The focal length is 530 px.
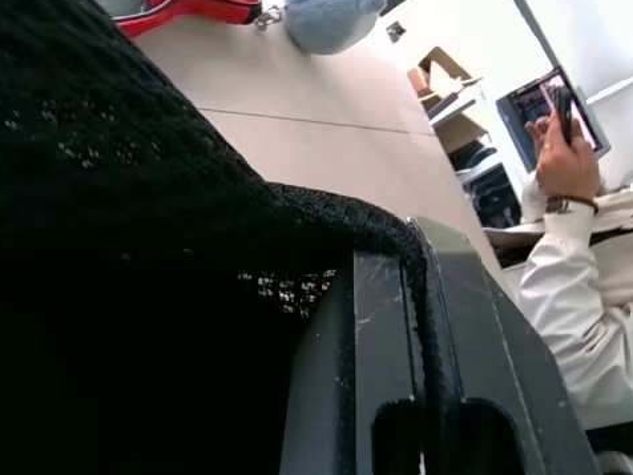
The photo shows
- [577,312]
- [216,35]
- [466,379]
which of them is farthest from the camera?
[577,312]

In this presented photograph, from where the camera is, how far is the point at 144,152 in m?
0.069

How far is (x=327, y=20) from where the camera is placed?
405 mm

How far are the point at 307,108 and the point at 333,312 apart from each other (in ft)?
1.178

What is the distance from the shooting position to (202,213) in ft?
0.234

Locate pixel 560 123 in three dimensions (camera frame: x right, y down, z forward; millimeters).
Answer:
(376, -176, 774)

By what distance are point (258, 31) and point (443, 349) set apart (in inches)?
15.02

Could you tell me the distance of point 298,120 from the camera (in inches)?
15.35

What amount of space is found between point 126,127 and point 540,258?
2.506ft

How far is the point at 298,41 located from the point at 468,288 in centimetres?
40.8

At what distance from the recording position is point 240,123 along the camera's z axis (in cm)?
32.5

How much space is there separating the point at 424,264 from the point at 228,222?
1.11 inches

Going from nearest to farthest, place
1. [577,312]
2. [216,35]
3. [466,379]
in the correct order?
[466,379], [216,35], [577,312]

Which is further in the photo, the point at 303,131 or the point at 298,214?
the point at 303,131

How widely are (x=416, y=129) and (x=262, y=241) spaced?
0.590 meters

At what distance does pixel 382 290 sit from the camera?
69 millimetres

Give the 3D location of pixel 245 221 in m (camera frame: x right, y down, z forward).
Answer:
(-0.010, -0.002, 0.076)

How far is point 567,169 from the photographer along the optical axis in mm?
758

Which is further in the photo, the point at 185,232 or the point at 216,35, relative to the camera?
the point at 216,35

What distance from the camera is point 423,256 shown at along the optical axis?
0.075 m

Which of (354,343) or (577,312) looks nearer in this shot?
(354,343)

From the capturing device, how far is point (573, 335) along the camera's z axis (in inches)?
27.21

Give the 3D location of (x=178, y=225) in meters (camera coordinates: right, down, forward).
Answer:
(-0.018, -0.002, 0.071)
